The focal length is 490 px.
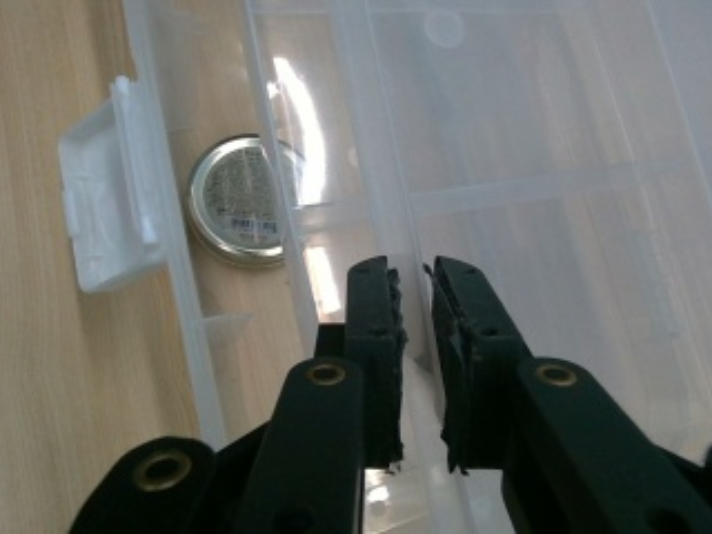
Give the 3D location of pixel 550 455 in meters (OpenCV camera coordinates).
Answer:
(0.024, 0.024, 0.060)

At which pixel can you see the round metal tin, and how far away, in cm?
[236, 201], 24.5 cm

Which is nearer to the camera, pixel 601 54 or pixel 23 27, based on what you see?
pixel 601 54

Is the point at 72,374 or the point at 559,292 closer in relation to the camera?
the point at 559,292

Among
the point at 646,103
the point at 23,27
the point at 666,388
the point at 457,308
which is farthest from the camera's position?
the point at 23,27

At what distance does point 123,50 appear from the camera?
274 millimetres

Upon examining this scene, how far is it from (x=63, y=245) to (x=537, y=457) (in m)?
0.251

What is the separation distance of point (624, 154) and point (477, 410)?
0.579ft

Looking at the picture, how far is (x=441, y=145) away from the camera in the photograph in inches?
7.58

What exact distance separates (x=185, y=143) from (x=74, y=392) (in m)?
0.140

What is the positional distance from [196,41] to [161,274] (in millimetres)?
142

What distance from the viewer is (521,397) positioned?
0.070m

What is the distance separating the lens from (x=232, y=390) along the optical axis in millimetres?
249

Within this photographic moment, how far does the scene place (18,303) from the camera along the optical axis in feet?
0.765

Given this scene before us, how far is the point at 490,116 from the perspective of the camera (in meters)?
0.202

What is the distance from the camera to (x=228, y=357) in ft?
0.827

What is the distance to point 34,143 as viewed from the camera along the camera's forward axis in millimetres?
251

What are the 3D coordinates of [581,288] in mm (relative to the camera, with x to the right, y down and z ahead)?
(92, 9, 194)
